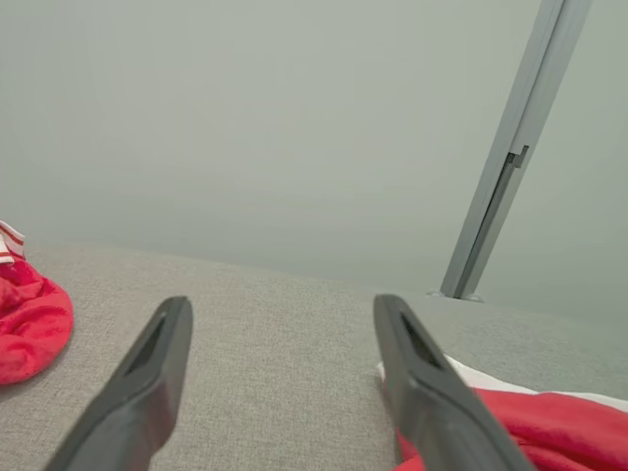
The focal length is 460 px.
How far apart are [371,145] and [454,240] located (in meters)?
0.210

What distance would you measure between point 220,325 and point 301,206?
1.292 ft

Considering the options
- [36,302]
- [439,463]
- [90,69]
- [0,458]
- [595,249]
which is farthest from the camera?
[595,249]

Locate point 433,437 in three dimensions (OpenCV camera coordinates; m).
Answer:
(0.019, 0.032, 0.071)

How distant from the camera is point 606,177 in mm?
727

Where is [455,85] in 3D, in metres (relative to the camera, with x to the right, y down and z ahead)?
(0.197, -0.209, 0.666)

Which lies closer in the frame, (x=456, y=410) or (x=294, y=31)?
(x=456, y=410)

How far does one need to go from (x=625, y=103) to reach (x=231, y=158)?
22.80 inches

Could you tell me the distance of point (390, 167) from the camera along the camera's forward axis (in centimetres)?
70.3

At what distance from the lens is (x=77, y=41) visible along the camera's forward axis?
0.614 meters

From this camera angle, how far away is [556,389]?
343 millimetres

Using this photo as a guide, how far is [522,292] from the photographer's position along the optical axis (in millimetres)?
798

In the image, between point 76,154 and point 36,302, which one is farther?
point 76,154

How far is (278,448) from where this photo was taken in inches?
9.45

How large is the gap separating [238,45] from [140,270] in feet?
1.198

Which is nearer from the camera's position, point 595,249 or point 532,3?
point 532,3

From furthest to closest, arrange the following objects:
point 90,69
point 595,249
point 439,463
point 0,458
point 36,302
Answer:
point 595,249
point 90,69
point 36,302
point 0,458
point 439,463

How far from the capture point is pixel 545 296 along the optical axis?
2.631ft

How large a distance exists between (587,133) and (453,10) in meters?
0.274

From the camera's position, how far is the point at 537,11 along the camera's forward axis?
638mm

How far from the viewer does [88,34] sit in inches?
24.07

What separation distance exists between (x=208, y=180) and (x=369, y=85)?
0.269 metres

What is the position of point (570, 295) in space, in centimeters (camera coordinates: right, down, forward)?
(44.7, 10.5, 80.3)
